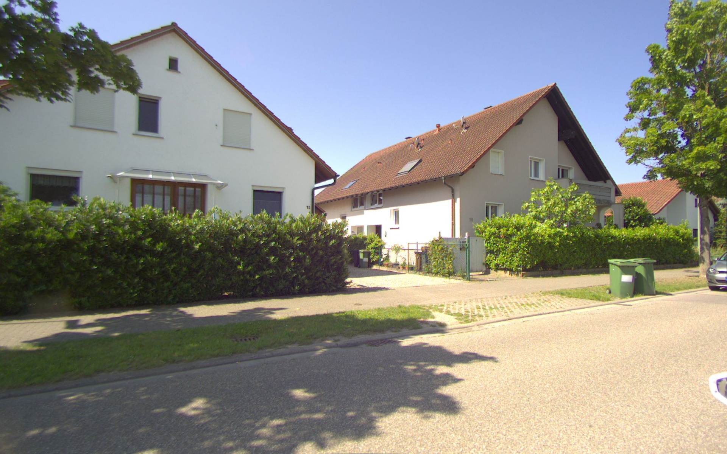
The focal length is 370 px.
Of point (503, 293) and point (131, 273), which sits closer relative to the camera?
point (131, 273)

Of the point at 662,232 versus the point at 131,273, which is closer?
the point at 131,273

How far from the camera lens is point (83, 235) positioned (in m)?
7.87

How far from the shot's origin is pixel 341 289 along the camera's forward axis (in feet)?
35.3

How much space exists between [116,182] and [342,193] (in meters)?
16.4

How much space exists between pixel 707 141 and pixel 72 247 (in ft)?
72.6

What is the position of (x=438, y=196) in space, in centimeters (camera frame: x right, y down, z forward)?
(374, -168, 1944)

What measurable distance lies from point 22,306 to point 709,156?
69.5ft

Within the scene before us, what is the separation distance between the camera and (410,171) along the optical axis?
71.2 feet

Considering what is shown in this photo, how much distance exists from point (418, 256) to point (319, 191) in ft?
62.7

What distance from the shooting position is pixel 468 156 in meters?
17.9

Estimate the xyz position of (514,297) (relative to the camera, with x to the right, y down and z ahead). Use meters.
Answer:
(3.97, 1.75, 10.00)

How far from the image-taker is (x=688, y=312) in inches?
307

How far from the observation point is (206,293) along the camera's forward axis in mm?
9156

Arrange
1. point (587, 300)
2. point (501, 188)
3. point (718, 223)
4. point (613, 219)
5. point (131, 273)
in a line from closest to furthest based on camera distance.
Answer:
point (131, 273)
point (587, 300)
point (501, 188)
point (613, 219)
point (718, 223)

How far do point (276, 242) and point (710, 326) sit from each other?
30.2ft

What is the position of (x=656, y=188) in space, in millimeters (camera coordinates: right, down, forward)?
(24267, -3351, 31173)

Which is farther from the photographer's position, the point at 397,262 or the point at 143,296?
the point at 397,262

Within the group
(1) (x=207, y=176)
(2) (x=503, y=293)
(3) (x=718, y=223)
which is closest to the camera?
(2) (x=503, y=293)

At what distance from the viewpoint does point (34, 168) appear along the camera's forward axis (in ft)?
36.3

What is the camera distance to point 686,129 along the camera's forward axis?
1595 centimetres

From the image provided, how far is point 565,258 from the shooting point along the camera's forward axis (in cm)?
1709

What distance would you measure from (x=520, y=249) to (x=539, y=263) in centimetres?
207
